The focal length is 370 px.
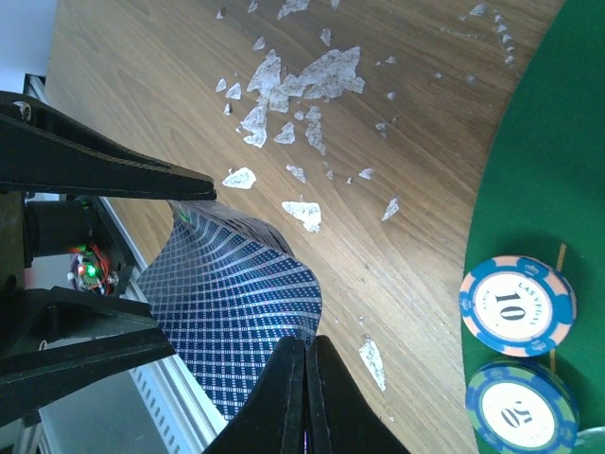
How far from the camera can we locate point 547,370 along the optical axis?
0.485 feet

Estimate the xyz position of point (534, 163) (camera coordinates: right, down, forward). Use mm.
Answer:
(95, -27, 151)

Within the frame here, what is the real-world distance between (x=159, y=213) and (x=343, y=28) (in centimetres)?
23.6

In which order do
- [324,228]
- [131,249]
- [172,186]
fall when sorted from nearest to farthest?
1. [172,186]
2. [324,228]
3. [131,249]

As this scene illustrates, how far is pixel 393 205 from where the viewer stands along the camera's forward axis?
19.5 cm

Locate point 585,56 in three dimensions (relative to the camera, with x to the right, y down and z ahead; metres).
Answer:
(0.106, -0.065, 0.138)

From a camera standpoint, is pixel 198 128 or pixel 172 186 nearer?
pixel 172 186

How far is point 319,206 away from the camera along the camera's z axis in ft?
0.744

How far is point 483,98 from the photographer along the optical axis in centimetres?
16.3

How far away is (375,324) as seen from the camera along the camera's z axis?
0.678 feet

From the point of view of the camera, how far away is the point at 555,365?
151mm

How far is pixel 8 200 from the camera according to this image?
0.135 m

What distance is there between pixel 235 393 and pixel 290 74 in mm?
196

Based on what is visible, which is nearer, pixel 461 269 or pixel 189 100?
pixel 461 269

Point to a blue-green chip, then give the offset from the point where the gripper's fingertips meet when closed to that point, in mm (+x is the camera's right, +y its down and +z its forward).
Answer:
(522, 408), offset (87, 39, 52)

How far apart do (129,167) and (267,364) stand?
7.0 centimetres

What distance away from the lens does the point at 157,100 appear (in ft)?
1.112

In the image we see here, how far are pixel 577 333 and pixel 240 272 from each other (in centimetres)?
13.5
